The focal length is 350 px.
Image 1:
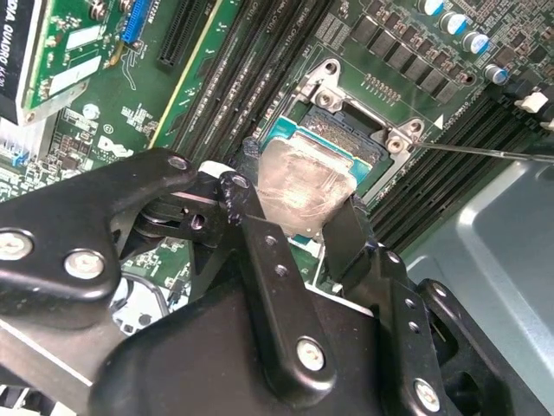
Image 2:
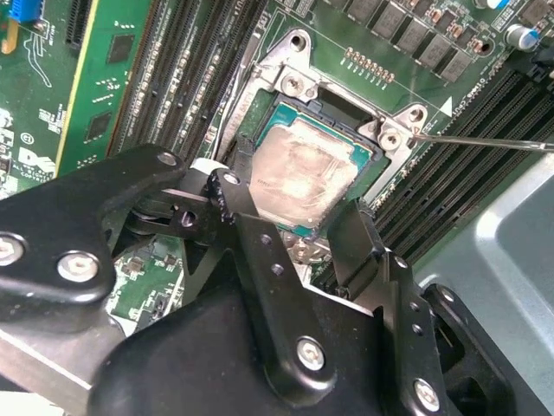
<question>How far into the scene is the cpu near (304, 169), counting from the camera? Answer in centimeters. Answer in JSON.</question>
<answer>{"answer_cm": 14.5}</answer>
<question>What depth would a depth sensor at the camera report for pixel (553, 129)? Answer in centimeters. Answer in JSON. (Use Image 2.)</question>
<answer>{"answer_cm": 14.1}</answer>
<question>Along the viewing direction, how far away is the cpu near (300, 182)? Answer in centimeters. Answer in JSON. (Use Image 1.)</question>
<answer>{"answer_cm": 14.2}</answer>
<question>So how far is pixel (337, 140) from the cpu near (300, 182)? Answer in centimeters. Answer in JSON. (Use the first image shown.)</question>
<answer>{"answer_cm": 5.3}</answer>
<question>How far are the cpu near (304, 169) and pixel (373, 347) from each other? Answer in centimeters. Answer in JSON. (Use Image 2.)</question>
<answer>{"answer_cm": 8.1}</answer>
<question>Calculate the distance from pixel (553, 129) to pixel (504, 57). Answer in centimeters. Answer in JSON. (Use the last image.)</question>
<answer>{"answer_cm": 4.1}</answer>
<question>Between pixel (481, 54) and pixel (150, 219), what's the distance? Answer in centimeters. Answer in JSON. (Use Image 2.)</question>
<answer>{"answer_cm": 13.0}</answer>
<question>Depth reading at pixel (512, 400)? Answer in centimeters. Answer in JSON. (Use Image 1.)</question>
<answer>{"answer_cm": 8.2}</answer>
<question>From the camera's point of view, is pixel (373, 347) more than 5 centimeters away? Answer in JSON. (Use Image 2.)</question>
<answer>{"answer": true}</answer>
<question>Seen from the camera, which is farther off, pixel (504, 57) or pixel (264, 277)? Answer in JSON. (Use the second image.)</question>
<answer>{"answer": "pixel (504, 57)"}</answer>
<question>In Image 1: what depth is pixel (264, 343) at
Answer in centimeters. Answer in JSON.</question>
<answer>{"answer_cm": 6.3}</answer>
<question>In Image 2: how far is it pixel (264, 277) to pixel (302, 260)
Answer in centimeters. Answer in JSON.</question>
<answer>{"answer_cm": 10.7}</answer>
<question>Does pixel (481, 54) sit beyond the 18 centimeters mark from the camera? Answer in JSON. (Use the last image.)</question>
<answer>{"answer": false}</answer>
